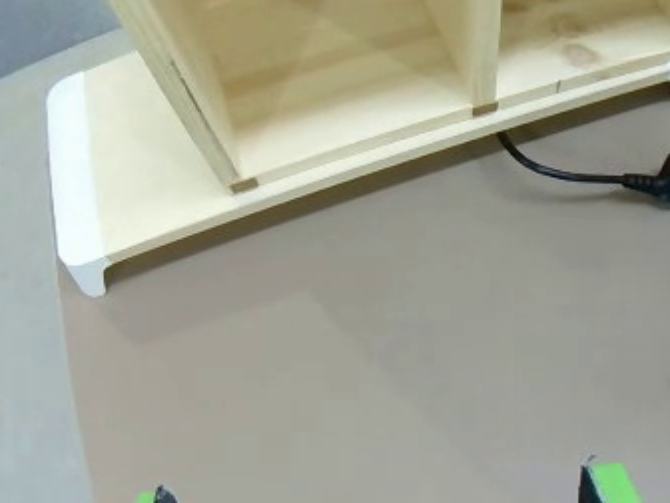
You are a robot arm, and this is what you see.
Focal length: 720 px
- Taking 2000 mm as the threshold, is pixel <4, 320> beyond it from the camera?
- nope
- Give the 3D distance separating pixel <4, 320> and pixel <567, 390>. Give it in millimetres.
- 1397 mm
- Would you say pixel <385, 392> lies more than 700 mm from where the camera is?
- nope
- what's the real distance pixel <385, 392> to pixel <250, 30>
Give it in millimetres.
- 319 mm
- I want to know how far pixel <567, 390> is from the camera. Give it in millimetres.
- 505 mm
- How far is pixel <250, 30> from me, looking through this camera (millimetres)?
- 596 mm
